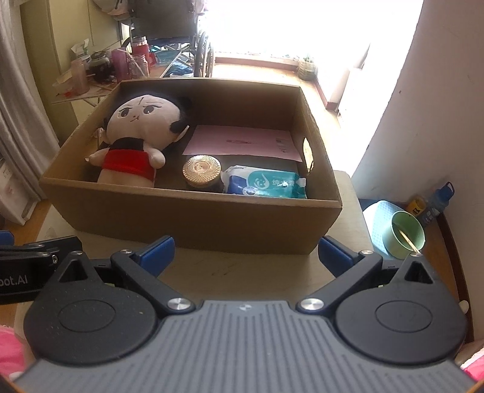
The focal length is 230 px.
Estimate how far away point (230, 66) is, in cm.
222.6
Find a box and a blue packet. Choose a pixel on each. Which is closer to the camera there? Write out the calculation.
Box: pixel (200, 220), depth: about 23.7 cm
Blue packet: pixel (241, 180), depth: about 30.9 cm
Compare the depths: 23.7 < 30.9
Answer: box
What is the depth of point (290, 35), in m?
1.965
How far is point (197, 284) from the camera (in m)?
0.258
